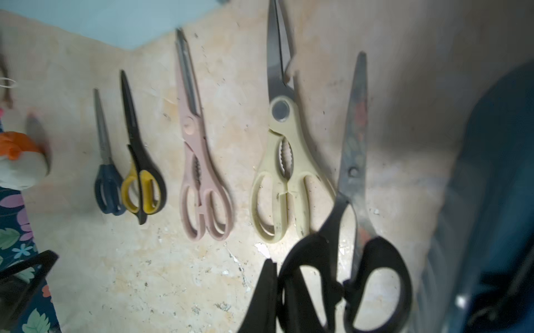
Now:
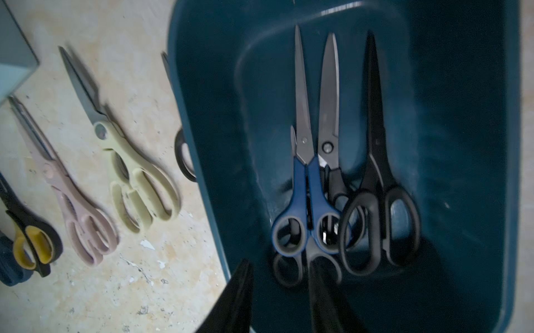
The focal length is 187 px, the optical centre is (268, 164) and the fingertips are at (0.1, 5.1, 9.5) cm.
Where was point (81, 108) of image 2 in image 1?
[262, 71]
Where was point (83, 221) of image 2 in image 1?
[204, 194]
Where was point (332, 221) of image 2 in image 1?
out of view
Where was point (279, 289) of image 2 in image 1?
out of view
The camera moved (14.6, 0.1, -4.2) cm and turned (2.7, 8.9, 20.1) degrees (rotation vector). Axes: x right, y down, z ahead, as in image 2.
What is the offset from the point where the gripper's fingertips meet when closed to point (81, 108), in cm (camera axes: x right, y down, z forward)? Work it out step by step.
Match in image 1: (262, 71)
Lens distortion: small
Corrected for the turn = (262, 71) rotated by (-2.7, -8.9, -20.1) degrees = (203, 92)
Parallax in x = 203 - 81 = 122 px
Pixels from centre = 203 - 268 = -65 px
Depth = (focal length × move right - pixels from centre × move ahead) / parallax = (187 × 14.6 - (-65) × (-4.2)) / 122 = (2730.2 - 273) / 122 = 2457.2 / 122 = 20.1 cm
Right of the camera ≈ -20.2 cm
Down from the camera ≈ -5.7 cm
Offset = (right, down, depth) - fingertips = (-20.2, -5.7, 20.1) - (0.1, 5.1, 9.5) = (-20.3, -10.8, 10.6) cm
Is that point where the fingertips would close? no
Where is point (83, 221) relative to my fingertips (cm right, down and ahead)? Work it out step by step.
Match in image 1: (204, 194)
Lens distortion: small
Corrected for the turn = (204, 194) rotated by (-2.7, -8.9, -20.1) degrees = (186, 232)
Parallax in x = 186 - 83 = 103 px
Pixels from centre = 186 - 268 = -82 px
Depth = (focal length × move right - pixels from centre × move ahead) / parallax = (187 × 14.6 - (-82) × (-4.2)) / 103 = (2730.2 - 344.4) / 103 = 2385.8 / 103 = 23.2 cm
Right of the camera ≈ -23.1 cm
Down from the camera ≈ 6.6 cm
Offset = (right, down, depth) - fingertips = (-23.1, 6.6, 23.2) - (0.1, 5.1, 9.5) = (-23.2, 1.5, 13.7) cm
Is that point where the fingertips would close? no
